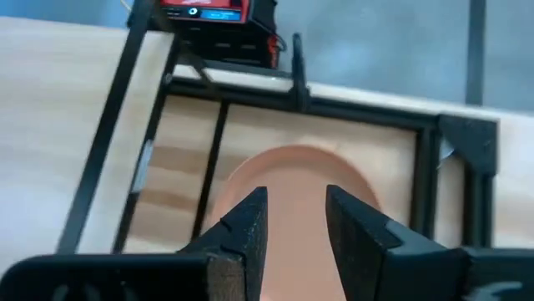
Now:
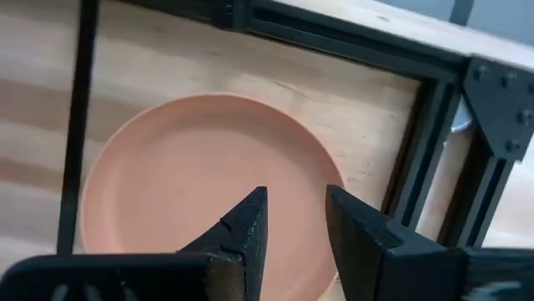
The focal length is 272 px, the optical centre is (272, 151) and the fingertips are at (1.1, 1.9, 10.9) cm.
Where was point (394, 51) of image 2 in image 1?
[394, 115]
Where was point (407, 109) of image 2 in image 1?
[412, 150]
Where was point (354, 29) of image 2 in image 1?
[368, 105]
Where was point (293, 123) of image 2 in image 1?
[338, 160]
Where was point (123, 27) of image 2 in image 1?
[239, 116]
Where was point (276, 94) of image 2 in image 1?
[326, 145]
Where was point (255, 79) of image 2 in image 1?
[312, 137]
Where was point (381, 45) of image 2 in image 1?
[385, 112]
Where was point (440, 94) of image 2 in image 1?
[427, 136]
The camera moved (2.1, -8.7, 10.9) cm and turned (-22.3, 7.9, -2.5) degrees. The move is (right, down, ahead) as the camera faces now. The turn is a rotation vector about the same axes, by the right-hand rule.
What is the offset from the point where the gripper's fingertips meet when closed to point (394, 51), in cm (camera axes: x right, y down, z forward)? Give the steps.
In image 1: (394, 115)
Lens distortion: small
Without the rotation = (394, 115) rotated by (22.3, -7.9, 2.5) degrees = (368, 6)
Disparity in y = 6 - 51 = -45 px
Pixels from centre = 6 - 151 = -145 px
Depth = (focal length * move down - pixels from centre * move ahead) / disparity = (272 * (-8.7) - (-145) * 10.9) / (-45) = (-2366.4 - (-1580.5)) / (-45) = -785.9 / (-45) = 17.5 cm
Right of the camera = (x - centre x) * depth / focal length = (394 - 272) * 17.5 / 272 = 7.8 cm
Down from the camera = (y - centre y) * depth / focal length = (51 - 151) * 17.5 / 272 = -6.4 cm
Offset = (right, down, depth) - fingertips = (7.8, -6.4, 17.5) - (1.1, 1.9, 10.9) = (6.7, -8.3, 6.6) cm
Would the fingertips close on that exact spot? no
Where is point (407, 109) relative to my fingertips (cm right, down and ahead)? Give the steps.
In image 1: (412, 150)
Lens distortion: small
Without the rotation = (412, 150) rotated by (22.3, -7.9, 2.5) degrees = (378, 47)
Disparity in y = 47 - 109 = -62 px
Pixels from centre = 47 - 151 = -104 px
Depth = (focal length * move down - pixels from centre * move ahead) / disparity = (272 * (-8.7) - (-104) * 10.9) / (-62) = (-2366.4 - (-1133.6)) / (-62) = -1232.8 / (-62) = 19.9 cm
Right of the camera = (x - centre x) * depth / focal length = (407 - 272) * 19.9 / 272 = 9.9 cm
Down from the camera = (y - centre y) * depth / focal length = (109 - 151) * 19.9 / 272 = -3.1 cm
Offset = (right, down, depth) - fingertips = (9.9, -3.1, 19.9) - (1.1, 1.9, 10.9) = (8.8, -5.0, 9.0) cm
Would the fingertips close on that exact spot? no
